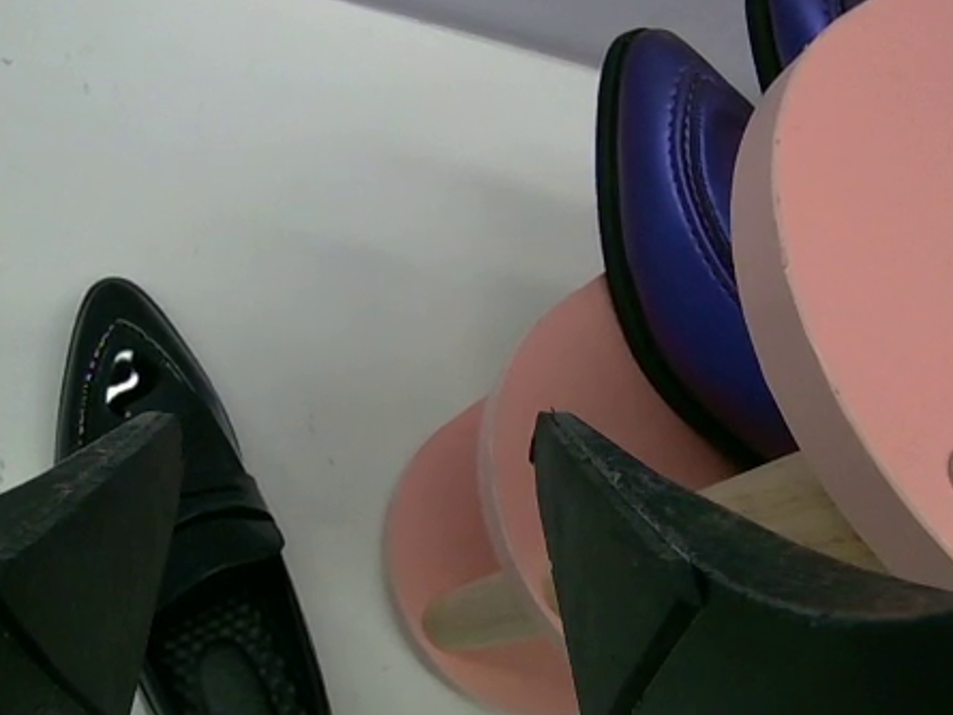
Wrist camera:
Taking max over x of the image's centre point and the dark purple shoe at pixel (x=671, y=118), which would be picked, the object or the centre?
the object
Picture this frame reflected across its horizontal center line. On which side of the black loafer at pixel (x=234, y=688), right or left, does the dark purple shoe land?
right
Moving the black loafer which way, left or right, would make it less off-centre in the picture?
right
